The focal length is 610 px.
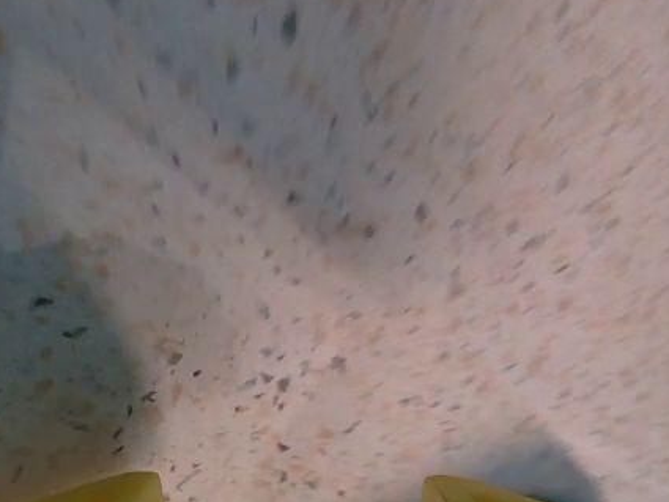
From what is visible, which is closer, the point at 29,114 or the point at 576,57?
the point at 29,114

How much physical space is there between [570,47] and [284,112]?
74mm

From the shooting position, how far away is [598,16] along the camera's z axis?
0.466ft

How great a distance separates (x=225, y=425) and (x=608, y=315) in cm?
11.6

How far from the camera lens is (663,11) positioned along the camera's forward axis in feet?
0.511

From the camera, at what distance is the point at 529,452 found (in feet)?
0.542

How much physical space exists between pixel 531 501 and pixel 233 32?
3.06 inches

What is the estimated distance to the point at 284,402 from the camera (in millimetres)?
112

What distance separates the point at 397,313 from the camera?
0.409 ft

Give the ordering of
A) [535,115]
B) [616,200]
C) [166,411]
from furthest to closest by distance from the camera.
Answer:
1. [616,200]
2. [535,115]
3. [166,411]

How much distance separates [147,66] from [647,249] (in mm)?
148

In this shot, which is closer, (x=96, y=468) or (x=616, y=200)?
(x=96, y=468)

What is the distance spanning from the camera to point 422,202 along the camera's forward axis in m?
0.122

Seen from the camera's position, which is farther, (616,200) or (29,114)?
(616,200)

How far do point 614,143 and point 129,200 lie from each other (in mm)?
121

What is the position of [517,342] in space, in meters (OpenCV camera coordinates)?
(0.044, 0.022, 0.151)

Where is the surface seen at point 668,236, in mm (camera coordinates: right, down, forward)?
(95, -4, 182)

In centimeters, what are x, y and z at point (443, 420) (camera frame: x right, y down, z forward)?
(2.5, 3.9, 14.1)

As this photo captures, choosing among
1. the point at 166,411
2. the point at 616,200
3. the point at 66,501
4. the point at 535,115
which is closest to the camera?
the point at 66,501

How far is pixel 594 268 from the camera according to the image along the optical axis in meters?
0.164

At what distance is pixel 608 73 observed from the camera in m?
0.148

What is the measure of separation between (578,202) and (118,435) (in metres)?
0.117

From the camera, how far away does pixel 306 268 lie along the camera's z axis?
109 millimetres
